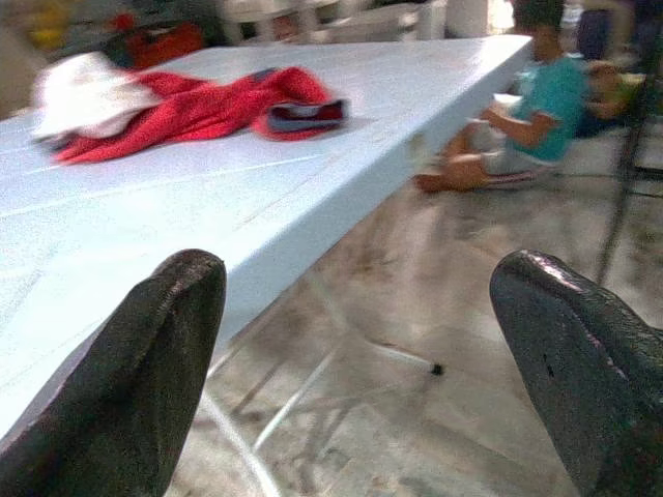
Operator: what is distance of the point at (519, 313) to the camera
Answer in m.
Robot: 0.09 meters
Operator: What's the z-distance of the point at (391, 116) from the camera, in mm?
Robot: 392 millimeters
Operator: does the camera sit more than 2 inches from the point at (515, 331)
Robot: Yep
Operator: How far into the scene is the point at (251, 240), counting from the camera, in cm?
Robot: 24 centimeters
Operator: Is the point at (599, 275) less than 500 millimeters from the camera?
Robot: Nope
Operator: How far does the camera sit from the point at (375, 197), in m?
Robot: 0.32 meters
